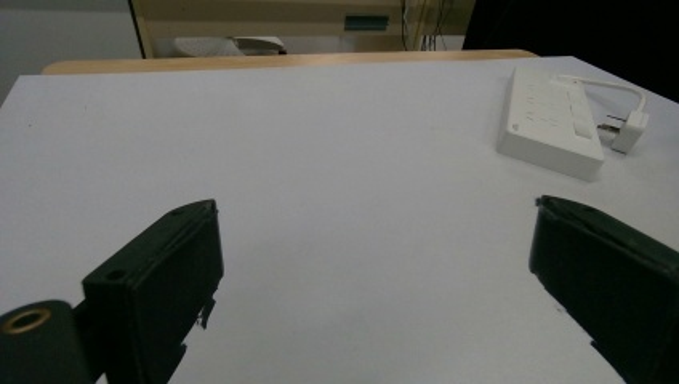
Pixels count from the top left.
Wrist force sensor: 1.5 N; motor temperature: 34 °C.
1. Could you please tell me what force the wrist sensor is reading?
The wrist force sensor reads 1.5 N.
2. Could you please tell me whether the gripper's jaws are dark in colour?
Yes, they are dark.
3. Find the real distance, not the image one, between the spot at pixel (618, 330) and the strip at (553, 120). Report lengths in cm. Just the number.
34.1
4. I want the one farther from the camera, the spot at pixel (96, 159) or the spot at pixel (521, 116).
spot at pixel (521, 116)
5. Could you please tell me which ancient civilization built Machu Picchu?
The Inca
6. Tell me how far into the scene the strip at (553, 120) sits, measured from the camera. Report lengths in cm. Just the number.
35.0
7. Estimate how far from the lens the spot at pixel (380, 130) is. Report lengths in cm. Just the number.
34.3
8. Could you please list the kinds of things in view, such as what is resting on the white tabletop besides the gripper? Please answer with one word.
Electronics
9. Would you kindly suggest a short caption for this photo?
Robot gripper above a nearly empty table
